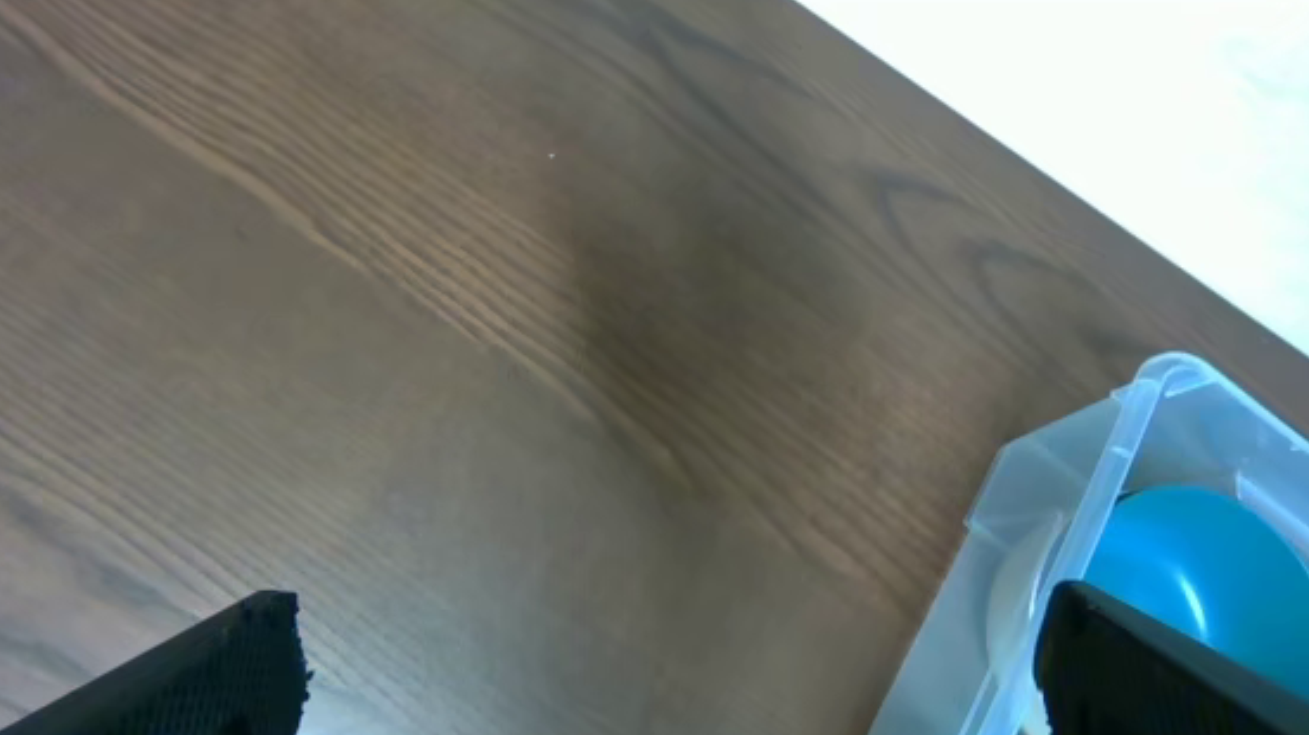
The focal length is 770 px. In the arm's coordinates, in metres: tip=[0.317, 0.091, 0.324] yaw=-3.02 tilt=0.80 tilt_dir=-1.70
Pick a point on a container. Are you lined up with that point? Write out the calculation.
Container: pixel (1179, 432)
Spot straight below the gripper: (491, 604)
Error right in the picture: about 0.350 m
Error up in the picture: about 0.091 m
Picture right, in the arm's axes = (cos(yaw), sin(yaw)) = (cos(-3.02), sin(-3.02)) = (-0.993, -0.121)
Picture up, in the arm's axes = (-sin(yaw), cos(yaw)) = (0.121, -0.993)
Move = error right * picture right + error up * picture up = 0.350 * (-0.993, -0.121) + 0.091 * (0.121, -0.993) = (-0.337, -0.133) m
Goal = tip + move = (0.317, 0.091) + (-0.337, -0.133) = (-0.020, -0.042) m
Distance to move = sqrt((-0.337)^2 + (-0.133)^2) = 0.362 m
Lined up (within 0.02 m)? 0.362 >= 0.02, so no
